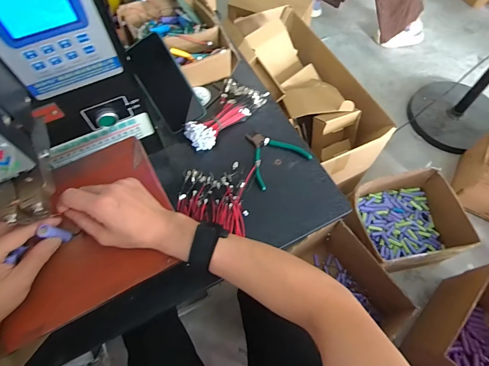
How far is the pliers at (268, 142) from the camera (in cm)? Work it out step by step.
Edge pixels: (254, 157), (312, 157)
Real size across the line of sight: about 10.6 cm
Size in the image = 312 - 254 = 58 px
Focal length: about 310 px
Distance = focal length * real size / size in the image = 310 * 10.6 / 58 = 56.7 cm
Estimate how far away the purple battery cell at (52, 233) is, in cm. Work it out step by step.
Edge pixels: (36, 230), (72, 235)
Real size across the line of sight: about 4.3 cm
Size in the image = sqrt((72 - 36)^2 + (235 - 230)^2) = 36 px
Distance = focal length * real size / size in the image = 310 * 4.3 / 36 = 37.0 cm
